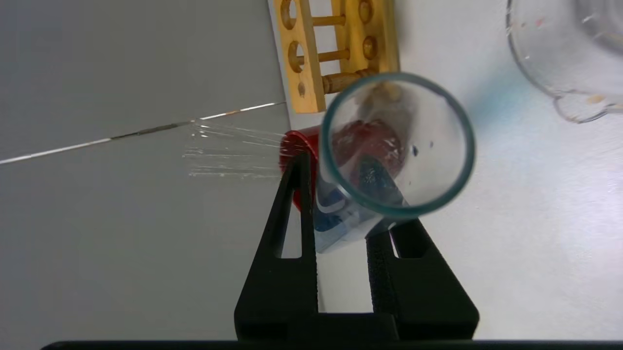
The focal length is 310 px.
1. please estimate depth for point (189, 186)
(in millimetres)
411 mm
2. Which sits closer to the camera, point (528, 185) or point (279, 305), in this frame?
Point (279, 305)
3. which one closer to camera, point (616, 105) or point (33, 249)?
Point (616, 105)
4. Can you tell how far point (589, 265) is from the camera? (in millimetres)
187 mm
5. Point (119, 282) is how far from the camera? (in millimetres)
389 mm
